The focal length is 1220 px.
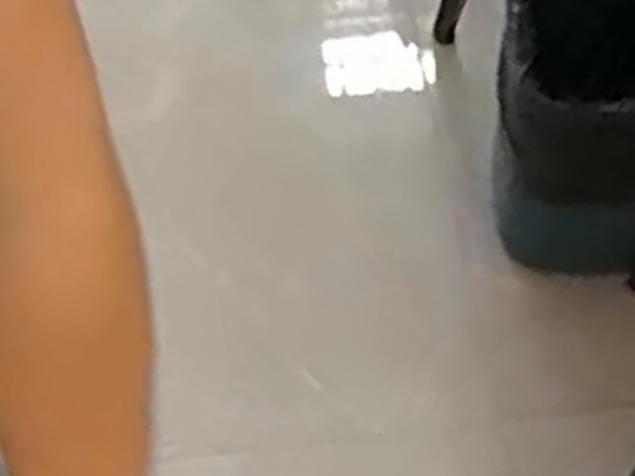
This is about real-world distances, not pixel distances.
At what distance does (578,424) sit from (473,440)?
10.6 cm

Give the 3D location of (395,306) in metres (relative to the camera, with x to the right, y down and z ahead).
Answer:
(0.084, 0.074, 1.309)

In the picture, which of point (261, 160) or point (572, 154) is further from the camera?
point (261, 160)

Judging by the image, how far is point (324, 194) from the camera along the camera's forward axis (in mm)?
1374

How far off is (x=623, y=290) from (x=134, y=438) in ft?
3.057

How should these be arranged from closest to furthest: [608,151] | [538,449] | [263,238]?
[608,151] < [538,449] < [263,238]

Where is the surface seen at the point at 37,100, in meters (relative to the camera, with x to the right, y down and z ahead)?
(-0.072, -0.036, 0.316)

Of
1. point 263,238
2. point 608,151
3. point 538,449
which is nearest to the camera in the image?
point 608,151

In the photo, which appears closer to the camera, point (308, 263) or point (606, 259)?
point (606, 259)

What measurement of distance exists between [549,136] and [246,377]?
394 millimetres

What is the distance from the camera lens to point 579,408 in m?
1.222

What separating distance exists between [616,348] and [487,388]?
13.7 centimetres

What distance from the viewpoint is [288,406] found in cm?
124.1

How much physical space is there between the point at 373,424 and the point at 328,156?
33.3 cm

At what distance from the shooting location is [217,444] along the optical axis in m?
1.208

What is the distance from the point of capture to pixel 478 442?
48.13 inches

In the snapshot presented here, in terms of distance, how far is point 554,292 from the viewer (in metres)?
1.293

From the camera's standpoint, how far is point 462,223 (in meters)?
1.351

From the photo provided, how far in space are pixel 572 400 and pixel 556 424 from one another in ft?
0.098

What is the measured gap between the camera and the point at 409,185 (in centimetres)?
137.4

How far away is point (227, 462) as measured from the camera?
3.929ft

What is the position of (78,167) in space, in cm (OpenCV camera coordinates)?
(-6.5, -1.9, 33.1)
